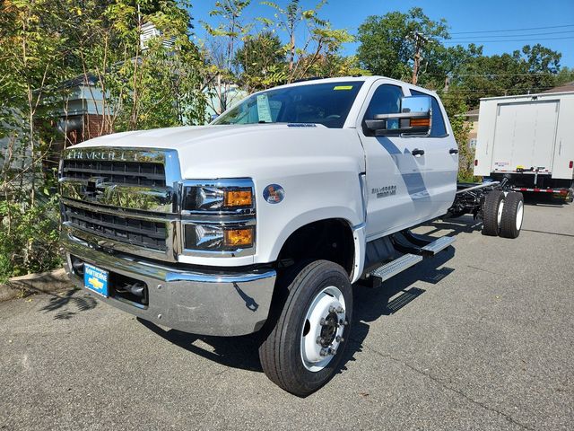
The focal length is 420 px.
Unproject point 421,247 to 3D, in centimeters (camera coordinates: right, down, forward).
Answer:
(145, 35, 457)

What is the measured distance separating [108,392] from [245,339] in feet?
3.81

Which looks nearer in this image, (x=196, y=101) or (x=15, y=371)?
(x=15, y=371)

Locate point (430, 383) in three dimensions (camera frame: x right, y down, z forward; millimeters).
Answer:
(1005, 1174, 2945)

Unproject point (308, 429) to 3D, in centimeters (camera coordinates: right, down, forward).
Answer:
(12, 125, 247)

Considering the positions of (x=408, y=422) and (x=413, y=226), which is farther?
(x=413, y=226)

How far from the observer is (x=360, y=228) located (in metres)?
3.16

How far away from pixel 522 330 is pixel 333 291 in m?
2.10

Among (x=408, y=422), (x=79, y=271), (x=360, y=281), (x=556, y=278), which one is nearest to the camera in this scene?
(x=408, y=422)

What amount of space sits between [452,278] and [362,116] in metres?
2.96

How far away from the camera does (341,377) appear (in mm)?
3039

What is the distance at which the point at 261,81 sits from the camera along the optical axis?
7227 millimetres

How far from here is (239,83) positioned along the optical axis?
760cm

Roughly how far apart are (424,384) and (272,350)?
1172 millimetres

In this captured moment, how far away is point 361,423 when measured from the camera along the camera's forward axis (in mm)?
2527

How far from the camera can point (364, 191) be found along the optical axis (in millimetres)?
3268

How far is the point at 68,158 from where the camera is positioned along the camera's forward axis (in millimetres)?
2992

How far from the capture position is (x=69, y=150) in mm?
3021

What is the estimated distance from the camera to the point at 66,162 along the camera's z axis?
307 centimetres

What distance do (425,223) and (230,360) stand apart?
2.90 m

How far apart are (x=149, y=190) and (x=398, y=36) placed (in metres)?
62.5

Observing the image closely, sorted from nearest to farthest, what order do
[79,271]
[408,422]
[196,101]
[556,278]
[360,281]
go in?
[408,422]
[79,271]
[360,281]
[556,278]
[196,101]

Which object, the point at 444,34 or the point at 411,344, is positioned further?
the point at 444,34
